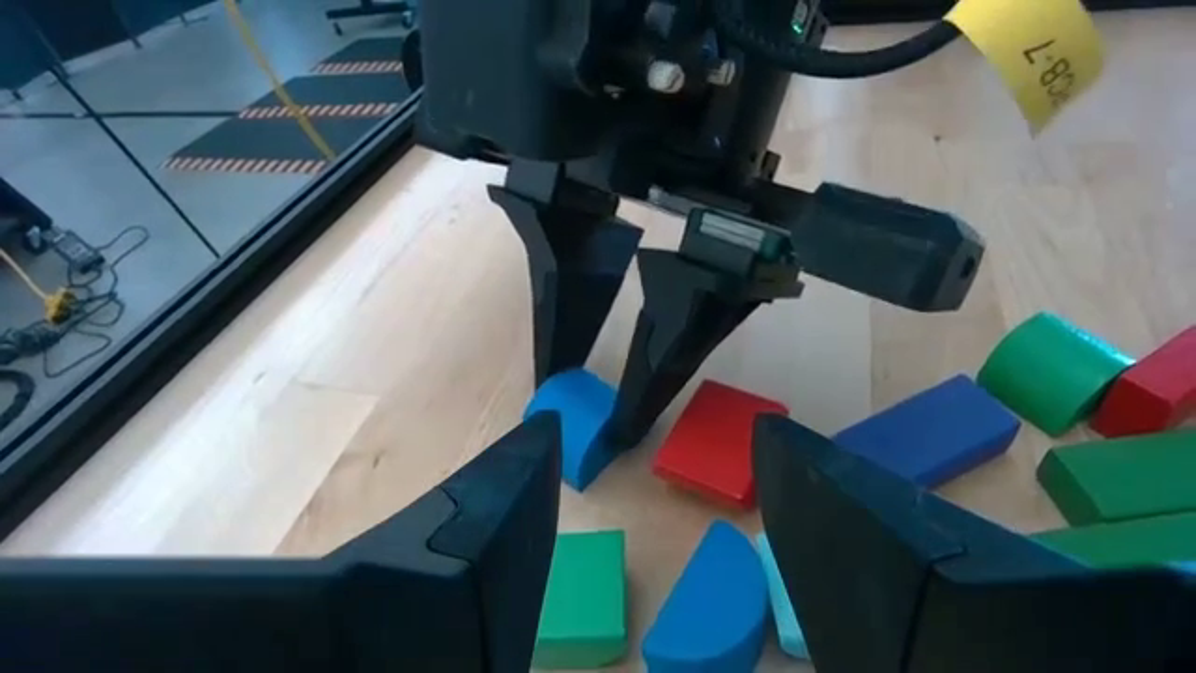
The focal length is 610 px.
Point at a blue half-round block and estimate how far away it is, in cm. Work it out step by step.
Position in the image: (574, 393)
Edges: (540, 386), (611, 457)
Span in the image = √((611 - 540)² + (457 - 386)²) = 100 px
Physical span ≈ 3.5 cm
Distance = focal length · physical span / span in the image = 610 · 3.5 / 100 = 21.4 cm
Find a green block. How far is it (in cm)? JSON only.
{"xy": [1049, 372], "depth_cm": 19.1}
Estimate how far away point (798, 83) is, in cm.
41.0
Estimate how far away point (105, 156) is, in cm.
297.0
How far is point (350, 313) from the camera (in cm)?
29.6
